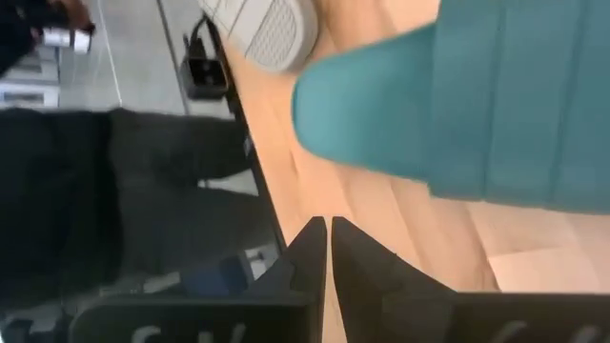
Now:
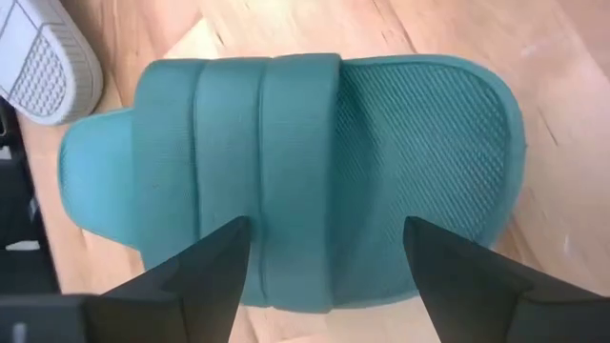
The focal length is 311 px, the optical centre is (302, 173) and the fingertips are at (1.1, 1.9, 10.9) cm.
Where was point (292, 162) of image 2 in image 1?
out of view
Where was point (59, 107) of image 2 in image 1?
[287, 55]
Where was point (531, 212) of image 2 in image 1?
out of view
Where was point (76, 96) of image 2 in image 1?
[302, 44]
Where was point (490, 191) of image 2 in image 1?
out of view
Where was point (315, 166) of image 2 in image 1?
out of view
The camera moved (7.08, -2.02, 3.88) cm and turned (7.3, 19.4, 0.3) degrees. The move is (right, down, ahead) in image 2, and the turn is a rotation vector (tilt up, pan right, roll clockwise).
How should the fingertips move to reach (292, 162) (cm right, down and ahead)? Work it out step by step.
In image 1: out of view, so can't triangulate
Depth ≈ 10.0 cm
Right of the camera = (x - centre x) · depth / focal length = (292 - 302) · 10.0 / 311 = -0.3 cm
Down from the camera = (y - centre y) · depth / focal length = (162 - 173) · 10.0 / 311 = -0.4 cm
From the fingertips = (right, down, depth) - fingertips = (-0.3, -0.4, 10.0) - (1.1, 1.9, 10.9) = (-1.4, -2.3, -0.9) cm
Between the fingers? no
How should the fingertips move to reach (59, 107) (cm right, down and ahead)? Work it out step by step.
In image 1: (287, 55)
Lens distortion: small
Corrected for the turn = (287, 55) rotated by (-7.3, -19.4, -0.3) degrees = (178, 92)
Parallax in x = 178 - 59 = 119 px
Pixels from centre = 178 - 302 = -124 px
Depth = (focal length · move right - pixels from centre · move ahead) / parallax = (311 · 7.08 - (-124) · 3.88) / 119 = (2201.88 - (-481.12)) / 119 = 2683 / 119 = 22.5 cm
Right of the camera ≈ -17.8 cm
Down from the camera ≈ -4.9 cm
From the fingertips = (right, down, depth) - fingertips = (-17.8, -4.9, 22.5) - (1.1, 1.9, 10.9) = (-18.9, -6.8, 11.6) cm
Between the fingers? no
